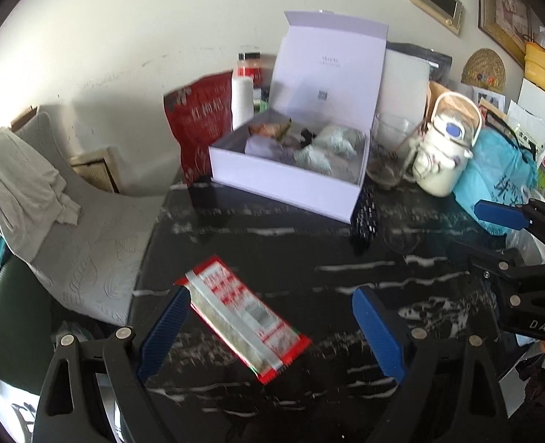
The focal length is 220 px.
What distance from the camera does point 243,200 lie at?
320 millimetres

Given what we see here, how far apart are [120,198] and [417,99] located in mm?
988

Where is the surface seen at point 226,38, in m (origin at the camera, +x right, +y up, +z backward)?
(-0.130, 0.516, -0.464)

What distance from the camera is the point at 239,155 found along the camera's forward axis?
0.977ft

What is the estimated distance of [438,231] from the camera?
0.940 feet

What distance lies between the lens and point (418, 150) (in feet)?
0.972

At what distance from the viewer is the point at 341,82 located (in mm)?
383

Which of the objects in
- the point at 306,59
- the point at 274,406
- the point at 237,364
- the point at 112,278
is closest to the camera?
the point at 274,406

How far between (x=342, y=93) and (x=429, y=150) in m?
0.209

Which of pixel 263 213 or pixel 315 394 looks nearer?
pixel 315 394

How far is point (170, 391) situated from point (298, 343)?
0.429 feet

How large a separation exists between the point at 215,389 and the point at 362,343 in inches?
5.71

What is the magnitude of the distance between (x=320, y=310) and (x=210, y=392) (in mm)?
135

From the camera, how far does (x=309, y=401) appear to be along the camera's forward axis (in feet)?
0.482

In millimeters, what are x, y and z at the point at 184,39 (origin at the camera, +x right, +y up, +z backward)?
(-254, 527, -447)

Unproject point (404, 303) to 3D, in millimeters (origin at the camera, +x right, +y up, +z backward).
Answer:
(151, -93, -211)

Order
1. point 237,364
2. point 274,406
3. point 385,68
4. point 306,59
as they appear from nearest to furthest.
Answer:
1. point 274,406
2. point 237,364
3. point 385,68
4. point 306,59

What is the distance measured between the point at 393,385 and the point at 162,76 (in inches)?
33.25

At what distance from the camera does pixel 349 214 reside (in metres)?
0.286

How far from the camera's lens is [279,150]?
31.1 centimetres

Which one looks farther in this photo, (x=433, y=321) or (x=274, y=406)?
(x=433, y=321)

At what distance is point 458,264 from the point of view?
0.242 metres

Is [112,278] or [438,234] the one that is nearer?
[438,234]
